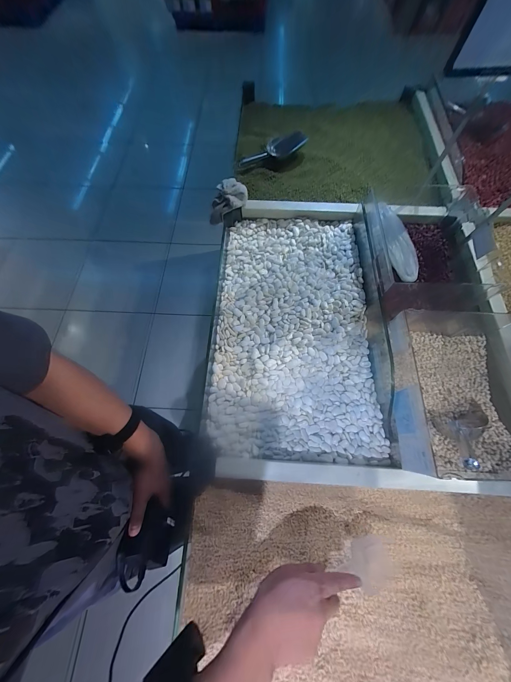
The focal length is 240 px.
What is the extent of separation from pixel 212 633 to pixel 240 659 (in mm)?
175

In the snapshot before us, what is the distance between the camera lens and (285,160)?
2.729ft

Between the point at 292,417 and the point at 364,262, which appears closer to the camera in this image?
the point at 292,417

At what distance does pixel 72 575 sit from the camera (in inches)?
9.38

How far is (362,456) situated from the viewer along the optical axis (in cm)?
49.8

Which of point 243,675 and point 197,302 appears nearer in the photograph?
point 243,675

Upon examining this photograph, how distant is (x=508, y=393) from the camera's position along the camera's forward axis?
52.1 centimetres

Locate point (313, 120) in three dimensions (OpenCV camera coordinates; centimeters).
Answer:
(22.1, -83.2, 90.6)

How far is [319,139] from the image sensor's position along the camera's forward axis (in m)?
0.844

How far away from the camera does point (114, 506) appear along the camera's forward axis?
344mm

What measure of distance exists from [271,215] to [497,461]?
2.587 ft

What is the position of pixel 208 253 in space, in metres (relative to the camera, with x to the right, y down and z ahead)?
(-0.338, -0.624, 1.712)

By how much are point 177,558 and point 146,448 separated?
1.542 feet

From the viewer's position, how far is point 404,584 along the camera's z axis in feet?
1.380

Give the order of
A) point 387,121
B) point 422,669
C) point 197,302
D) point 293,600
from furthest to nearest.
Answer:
point 197,302, point 387,121, point 422,669, point 293,600

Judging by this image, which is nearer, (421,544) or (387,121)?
(421,544)

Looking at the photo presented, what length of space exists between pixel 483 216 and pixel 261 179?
62.8 cm

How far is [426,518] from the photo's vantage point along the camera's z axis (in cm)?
45.0

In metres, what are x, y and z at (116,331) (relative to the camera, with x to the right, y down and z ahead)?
(-0.951, -0.066, 1.639)

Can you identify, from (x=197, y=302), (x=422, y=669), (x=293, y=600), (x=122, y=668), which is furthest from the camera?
(x=197, y=302)

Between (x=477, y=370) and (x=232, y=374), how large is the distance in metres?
0.568

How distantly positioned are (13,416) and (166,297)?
192.6 cm

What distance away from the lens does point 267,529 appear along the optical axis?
0.453 metres
